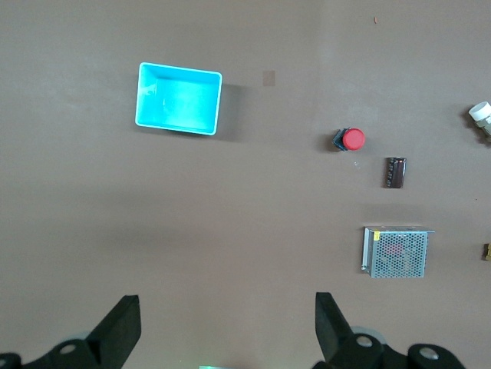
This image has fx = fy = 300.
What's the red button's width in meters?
about 0.040 m
